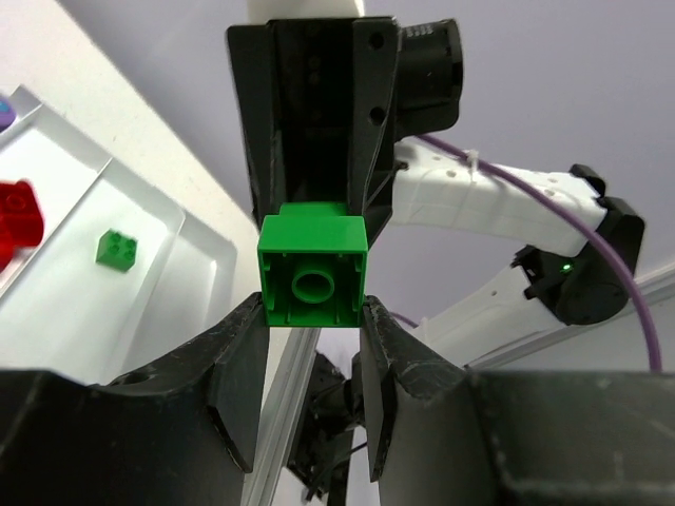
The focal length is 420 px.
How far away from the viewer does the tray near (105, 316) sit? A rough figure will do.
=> 395 millimeters.
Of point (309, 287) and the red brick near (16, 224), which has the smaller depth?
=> Point (309, 287).
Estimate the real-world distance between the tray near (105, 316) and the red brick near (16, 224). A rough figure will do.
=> 113 millimeters.
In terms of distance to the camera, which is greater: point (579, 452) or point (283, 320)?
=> Point (283, 320).
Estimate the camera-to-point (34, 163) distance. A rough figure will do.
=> 415 millimeters.
